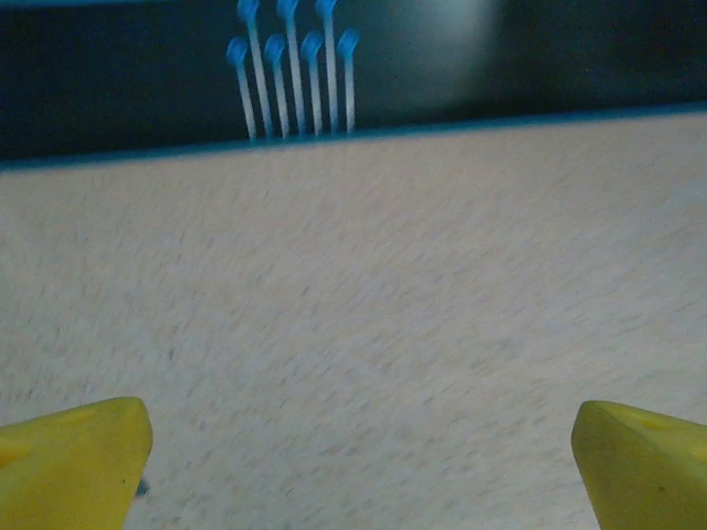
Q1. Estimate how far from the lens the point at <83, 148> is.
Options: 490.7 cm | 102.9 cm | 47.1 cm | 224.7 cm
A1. 47.1 cm

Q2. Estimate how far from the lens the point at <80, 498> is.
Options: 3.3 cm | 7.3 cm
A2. 7.3 cm

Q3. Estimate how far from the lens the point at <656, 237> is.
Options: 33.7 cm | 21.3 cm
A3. 33.7 cm

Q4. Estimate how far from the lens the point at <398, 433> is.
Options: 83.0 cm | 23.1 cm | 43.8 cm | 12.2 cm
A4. 23.1 cm

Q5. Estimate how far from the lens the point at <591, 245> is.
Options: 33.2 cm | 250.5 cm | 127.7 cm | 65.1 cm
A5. 33.2 cm

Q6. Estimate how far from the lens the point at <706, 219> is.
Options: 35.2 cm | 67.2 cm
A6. 35.2 cm

